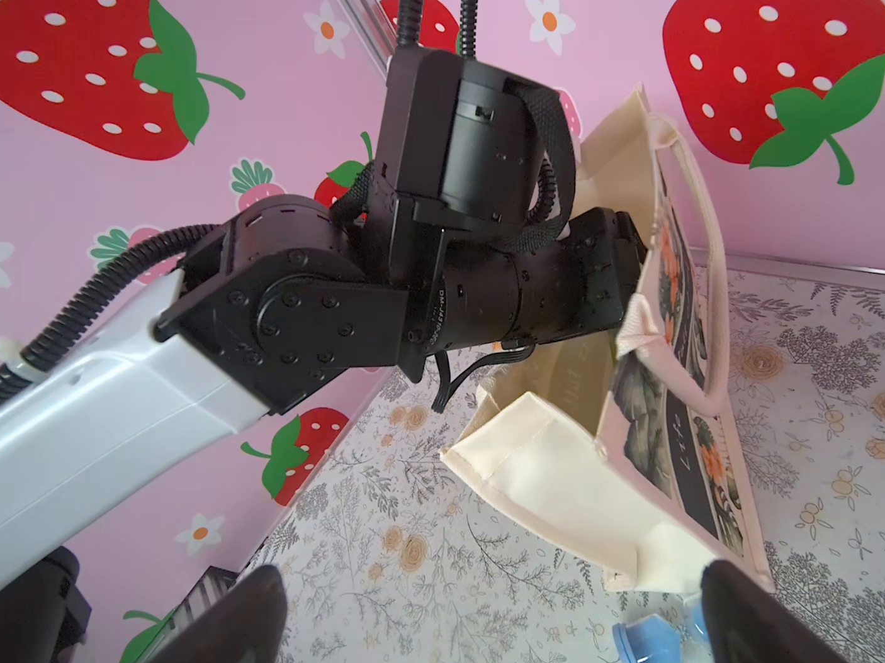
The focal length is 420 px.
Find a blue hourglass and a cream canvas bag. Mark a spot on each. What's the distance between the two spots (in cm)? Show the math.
Blue hourglass: at (645, 645), depth ≈ 33.3 cm
Cream canvas bag: at (554, 475), depth ≈ 26.2 cm
Gap across the image ≈ 16.7 cm
Depth gap = 33.3 − 26.2 = 7.1 cm
Straight-line distance = √(gap across the image² + depth gap²) = √(16.7² + 7.1²) = 18.1 cm
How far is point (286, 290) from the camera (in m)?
0.148
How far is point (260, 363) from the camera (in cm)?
16.1
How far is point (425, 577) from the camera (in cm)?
48.7
